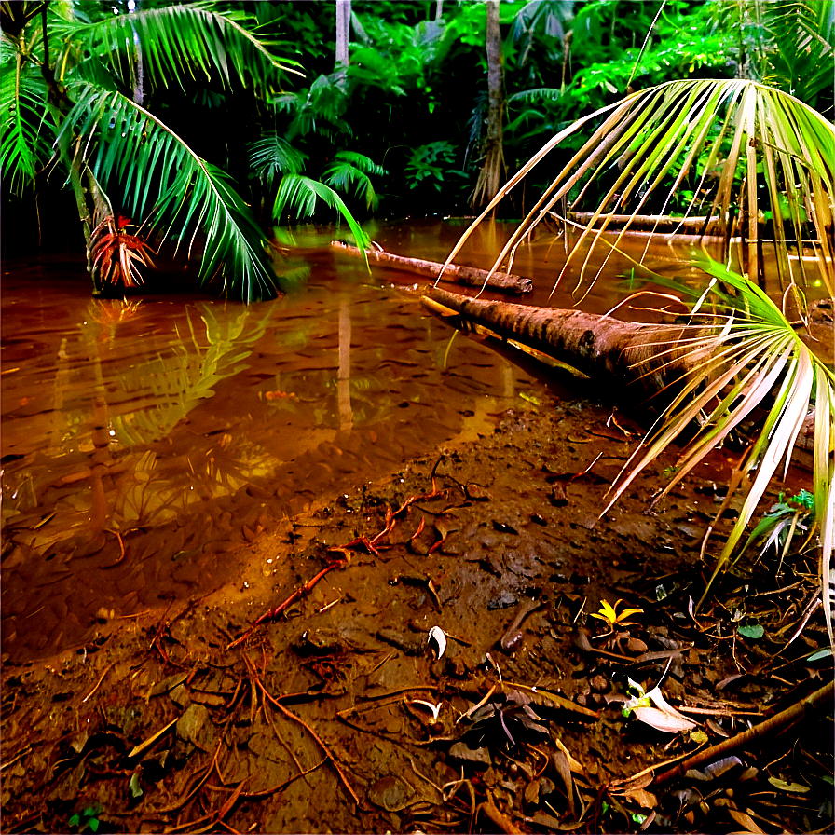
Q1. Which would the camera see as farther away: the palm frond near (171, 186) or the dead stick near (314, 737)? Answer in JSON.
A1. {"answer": "palm frond"}

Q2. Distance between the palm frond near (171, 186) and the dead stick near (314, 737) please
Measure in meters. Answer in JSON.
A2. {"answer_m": 3.57}

